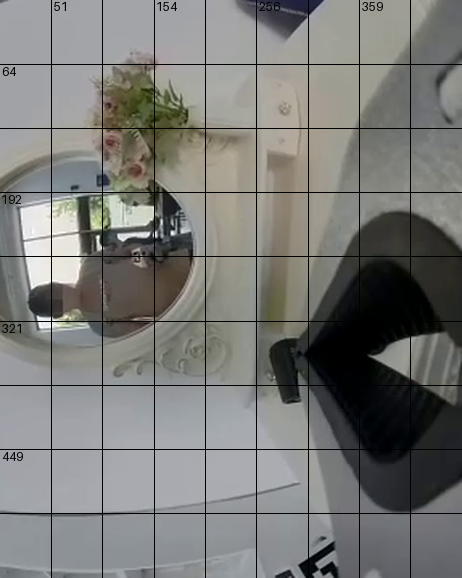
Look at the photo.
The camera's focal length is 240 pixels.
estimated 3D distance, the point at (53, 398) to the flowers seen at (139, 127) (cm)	65.8
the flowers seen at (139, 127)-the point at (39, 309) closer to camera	flowers seen at (139, 127)
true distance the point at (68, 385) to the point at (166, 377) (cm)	27.0
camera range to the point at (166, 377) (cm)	59.6
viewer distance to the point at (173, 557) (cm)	48.8
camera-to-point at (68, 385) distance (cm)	50.7
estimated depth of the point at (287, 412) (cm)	52.8
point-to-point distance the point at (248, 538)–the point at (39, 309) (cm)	103.6
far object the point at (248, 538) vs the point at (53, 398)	point at (248, 538)
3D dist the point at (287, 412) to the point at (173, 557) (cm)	67.6
